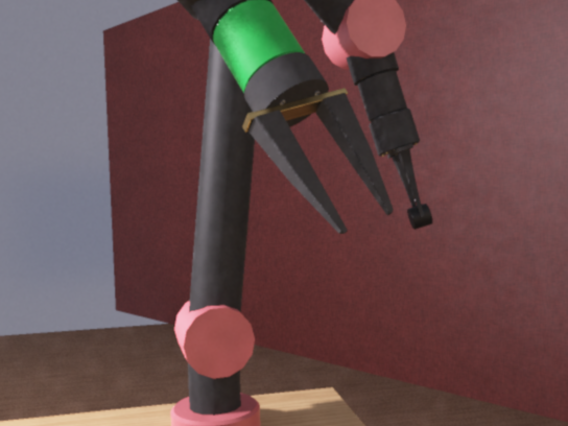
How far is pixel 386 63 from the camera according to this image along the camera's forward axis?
0.88 m

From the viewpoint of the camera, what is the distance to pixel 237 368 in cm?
78.3

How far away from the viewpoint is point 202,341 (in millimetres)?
769

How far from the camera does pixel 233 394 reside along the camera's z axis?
2.640 feet

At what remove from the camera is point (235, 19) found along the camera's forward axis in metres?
0.48

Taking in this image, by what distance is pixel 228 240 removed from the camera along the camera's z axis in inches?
31.06

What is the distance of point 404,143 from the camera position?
2.865ft
